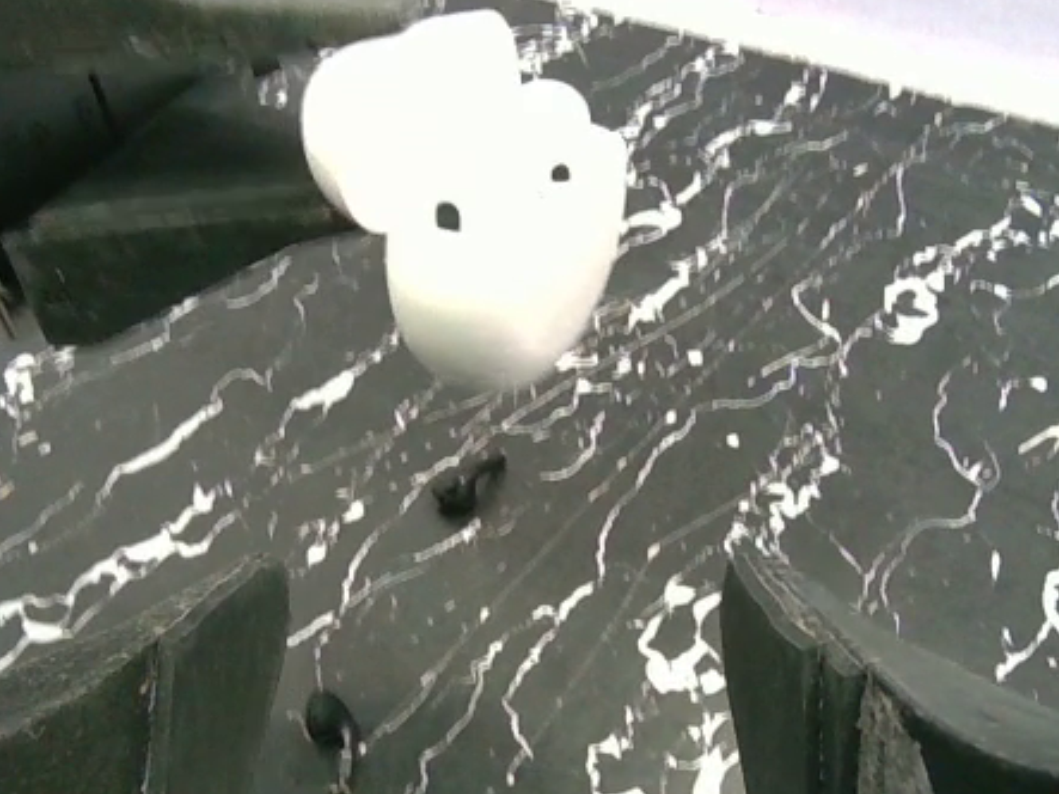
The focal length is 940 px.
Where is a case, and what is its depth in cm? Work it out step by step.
Pixel: (476, 206)
Endpoints: (398, 35), (571, 344)
Span in the image = √((571 - 398)² + (344 - 35)²) = 354 px
True span ≈ 4.8 cm
Depth = focal length × true span / span in the image = 940 × 4.8 / 354 = 12.7 cm
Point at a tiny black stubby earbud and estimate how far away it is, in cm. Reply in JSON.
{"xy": [467, 486], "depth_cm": 34.6}
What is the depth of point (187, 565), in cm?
34.3
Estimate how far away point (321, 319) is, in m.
0.43
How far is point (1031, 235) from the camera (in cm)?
43.3
